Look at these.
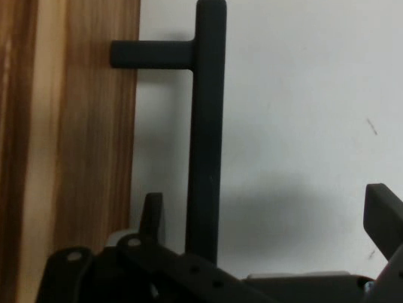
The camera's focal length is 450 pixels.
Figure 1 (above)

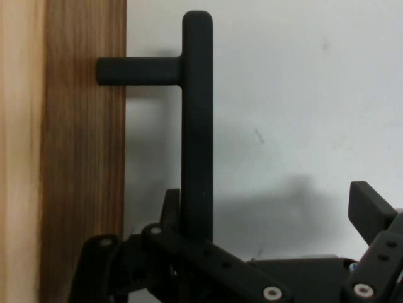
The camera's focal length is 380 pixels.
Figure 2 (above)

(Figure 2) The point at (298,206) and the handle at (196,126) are 107 millimeters apart.
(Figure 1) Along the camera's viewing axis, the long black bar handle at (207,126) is 207 millimeters out.
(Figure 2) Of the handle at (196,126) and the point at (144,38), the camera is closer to the handle at (196,126).
